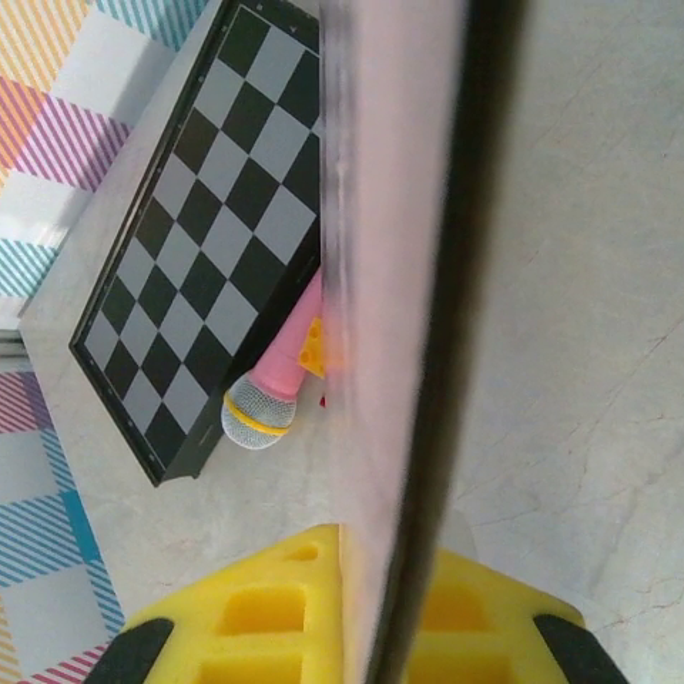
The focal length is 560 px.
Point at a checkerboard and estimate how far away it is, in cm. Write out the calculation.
Pixel: (214, 264)
Endpoints: (131, 445), (317, 26)
Apparent size = √((317 − 131)² + (445 − 26)²) = 458 px
True size ≈ 35.2 cm
Depth = focal length × true size / apparent size = 560 × 35.2 / 458 = 43.0 cm
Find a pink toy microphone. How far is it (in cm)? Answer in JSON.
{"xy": [261, 402], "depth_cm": 38.1}
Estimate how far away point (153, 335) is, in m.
0.456
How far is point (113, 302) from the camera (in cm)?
48.9
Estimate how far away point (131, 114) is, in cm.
54.6
